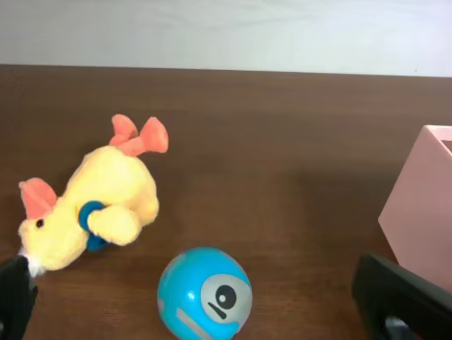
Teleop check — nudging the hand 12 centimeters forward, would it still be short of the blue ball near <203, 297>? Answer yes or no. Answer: no
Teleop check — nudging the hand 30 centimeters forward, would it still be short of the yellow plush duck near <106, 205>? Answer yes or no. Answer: no
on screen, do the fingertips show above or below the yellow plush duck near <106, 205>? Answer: below
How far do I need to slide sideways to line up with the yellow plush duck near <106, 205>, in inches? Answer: 2.7 inches to the left
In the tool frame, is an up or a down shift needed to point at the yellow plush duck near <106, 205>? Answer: down
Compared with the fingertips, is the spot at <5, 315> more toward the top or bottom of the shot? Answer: bottom
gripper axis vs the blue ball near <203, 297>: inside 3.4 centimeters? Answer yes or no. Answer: no
